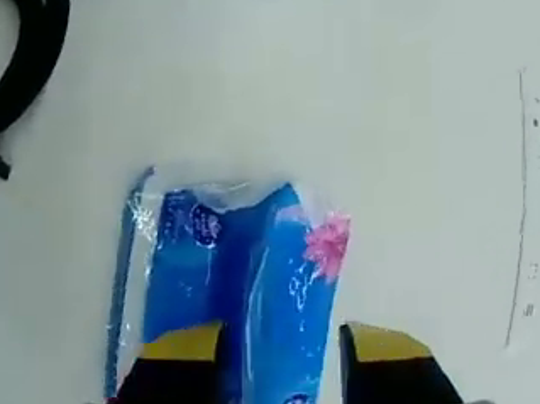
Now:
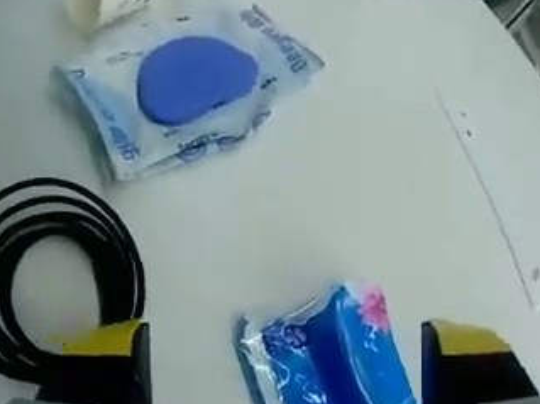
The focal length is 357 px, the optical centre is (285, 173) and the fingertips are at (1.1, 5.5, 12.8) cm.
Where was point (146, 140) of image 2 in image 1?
out of view
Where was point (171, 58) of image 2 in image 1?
out of view
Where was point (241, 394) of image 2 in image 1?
[106, 251]
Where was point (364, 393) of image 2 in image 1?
[248, 346]
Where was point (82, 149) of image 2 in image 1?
out of view
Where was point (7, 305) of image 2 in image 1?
out of view
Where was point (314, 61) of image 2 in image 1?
out of view
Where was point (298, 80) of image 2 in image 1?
out of view
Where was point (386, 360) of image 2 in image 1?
[309, 323]
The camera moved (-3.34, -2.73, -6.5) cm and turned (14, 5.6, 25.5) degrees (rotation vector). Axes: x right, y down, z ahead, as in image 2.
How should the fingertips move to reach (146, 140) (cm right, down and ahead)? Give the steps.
Match in image 1: out of view, so can't triangulate
Estimated depth ≈ 23.0 cm
Right of the camera ≈ -9.5 cm
Down from the camera ≈ -2.3 cm
From the fingertips = (right, down, depth) − fingertips = (-9.5, -2.3, 23.0) − (1.1, 5.5, 12.8) = (-10.6, -7.8, 10.2) cm
If I closed now, would that point be between the fingertips? no
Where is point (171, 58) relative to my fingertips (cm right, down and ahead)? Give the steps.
Match in image 1: out of view, so can't triangulate
Estimated depth ≈ 27.2 cm
Right of the camera ≈ -9.3 cm
Down from the camera ≈ -9.5 cm
From the fingertips = (right, down, depth) − fingertips = (-9.3, -9.5, 27.2) − (1.1, 5.5, 12.8) = (-10.4, -15.0, 14.4) cm
If I closed now, would that point be between the fingertips? no
